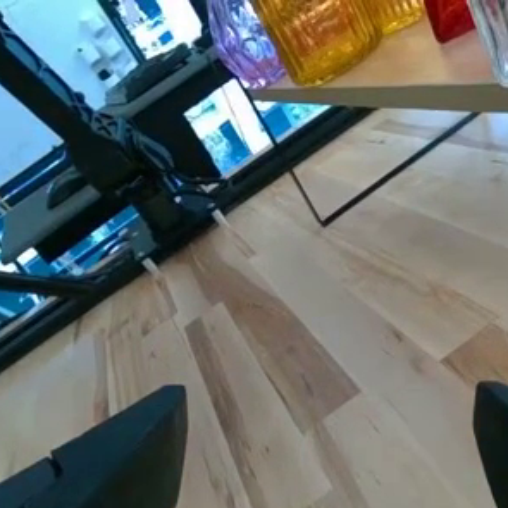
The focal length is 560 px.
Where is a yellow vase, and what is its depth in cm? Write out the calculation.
Position in the image: (326, 35)
Endpoints: (272, 43), (377, 43)
Span in pixels = 377 - 272 = 105 px
Real span ≈ 6.1 cm
Distance from the camera = focal length * real span / span in pixels = 560 * 6.1 / 105 = 32.5 cm
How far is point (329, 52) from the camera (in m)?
0.316
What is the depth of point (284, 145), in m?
0.767
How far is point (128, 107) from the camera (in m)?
1.047
